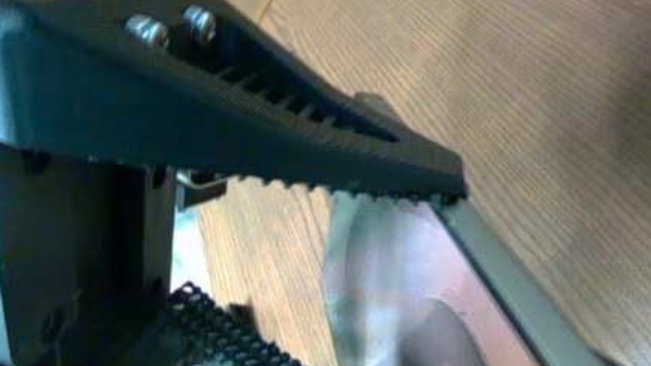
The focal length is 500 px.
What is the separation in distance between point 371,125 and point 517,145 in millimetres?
219

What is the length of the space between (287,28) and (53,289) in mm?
553

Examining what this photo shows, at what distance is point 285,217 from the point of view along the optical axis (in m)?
0.483

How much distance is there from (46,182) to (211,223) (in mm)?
548

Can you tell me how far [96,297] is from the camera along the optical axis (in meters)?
0.119

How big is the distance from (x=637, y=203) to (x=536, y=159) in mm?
63

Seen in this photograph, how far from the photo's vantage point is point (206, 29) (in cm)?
10.0

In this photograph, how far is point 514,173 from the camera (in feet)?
0.929

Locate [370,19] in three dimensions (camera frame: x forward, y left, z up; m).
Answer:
(0.464, -0.041, 0.149)

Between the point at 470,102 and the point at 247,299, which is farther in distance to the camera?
the point at 247,299

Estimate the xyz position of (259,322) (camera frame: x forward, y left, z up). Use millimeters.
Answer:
(468, 62, -131)

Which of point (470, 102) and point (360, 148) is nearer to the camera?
point (360, 148)

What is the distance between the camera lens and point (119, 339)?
0.442 feet

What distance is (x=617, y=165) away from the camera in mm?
235

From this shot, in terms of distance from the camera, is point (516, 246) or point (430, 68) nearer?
point (516, 246)

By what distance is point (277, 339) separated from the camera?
1.427ft

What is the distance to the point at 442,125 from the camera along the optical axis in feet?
1.131

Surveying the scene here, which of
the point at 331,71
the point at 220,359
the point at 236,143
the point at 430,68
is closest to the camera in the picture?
the point at 236,143

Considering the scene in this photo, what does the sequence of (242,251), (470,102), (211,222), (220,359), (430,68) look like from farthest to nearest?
(211,222) > (242,251) > (430,68) > (470,102) > (220,359)

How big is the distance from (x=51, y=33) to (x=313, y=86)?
45mm

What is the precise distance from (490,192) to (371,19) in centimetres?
23.5

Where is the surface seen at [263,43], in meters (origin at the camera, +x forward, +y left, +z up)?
(0.102, 0.012, 0.027)

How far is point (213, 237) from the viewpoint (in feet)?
2.004
